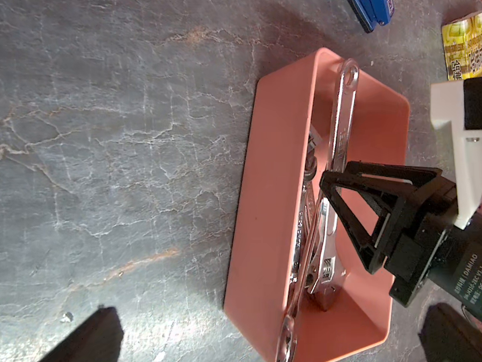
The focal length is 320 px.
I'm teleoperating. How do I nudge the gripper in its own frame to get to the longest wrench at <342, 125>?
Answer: 2.4 inches to the right, 1.1 inches down, 7.6 inches forward
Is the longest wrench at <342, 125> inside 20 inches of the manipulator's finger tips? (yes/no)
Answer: yes
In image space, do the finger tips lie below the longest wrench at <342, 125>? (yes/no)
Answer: yes
